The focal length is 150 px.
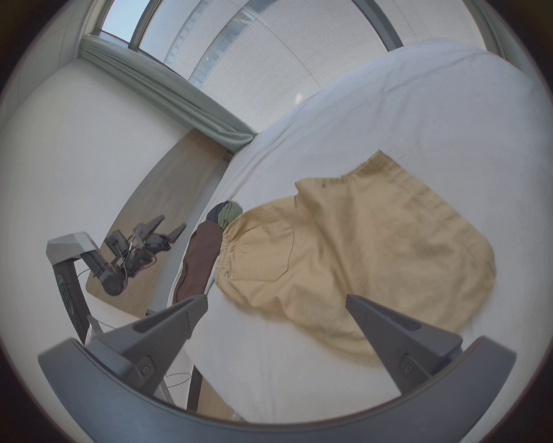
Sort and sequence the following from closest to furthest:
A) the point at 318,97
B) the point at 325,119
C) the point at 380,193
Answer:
the point at 380,193 < the point at 325,119 < the point at 318,97

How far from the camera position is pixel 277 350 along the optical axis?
0.599ft

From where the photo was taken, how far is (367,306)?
0.069 m

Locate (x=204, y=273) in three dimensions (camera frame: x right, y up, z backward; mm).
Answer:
(-229, -167, -441)

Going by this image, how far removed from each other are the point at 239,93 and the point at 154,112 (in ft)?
2.530

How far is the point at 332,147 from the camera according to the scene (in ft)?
1.106

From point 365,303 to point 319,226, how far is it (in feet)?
0.497

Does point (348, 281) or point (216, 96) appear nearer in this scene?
point (348, 281)

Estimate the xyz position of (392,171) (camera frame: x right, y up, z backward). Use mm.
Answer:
(180, 77, -186)

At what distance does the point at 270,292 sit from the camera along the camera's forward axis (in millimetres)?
222

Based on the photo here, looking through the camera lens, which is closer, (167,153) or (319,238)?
(319,238)

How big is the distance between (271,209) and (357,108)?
0.407 m

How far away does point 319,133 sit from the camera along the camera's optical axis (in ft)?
1.382

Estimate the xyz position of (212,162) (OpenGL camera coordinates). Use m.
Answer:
(-0.554, 0.525, -1.204)

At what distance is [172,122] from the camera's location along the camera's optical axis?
101.1cm

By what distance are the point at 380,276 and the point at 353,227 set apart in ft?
0.258

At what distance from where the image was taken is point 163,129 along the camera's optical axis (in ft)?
3.107

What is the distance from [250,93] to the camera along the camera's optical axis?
97.0cm

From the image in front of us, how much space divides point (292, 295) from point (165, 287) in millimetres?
916

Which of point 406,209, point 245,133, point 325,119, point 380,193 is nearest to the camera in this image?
point 406,209

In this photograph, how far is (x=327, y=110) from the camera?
477 mm

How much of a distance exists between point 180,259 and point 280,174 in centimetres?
82.7

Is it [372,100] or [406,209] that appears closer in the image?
[406,209]
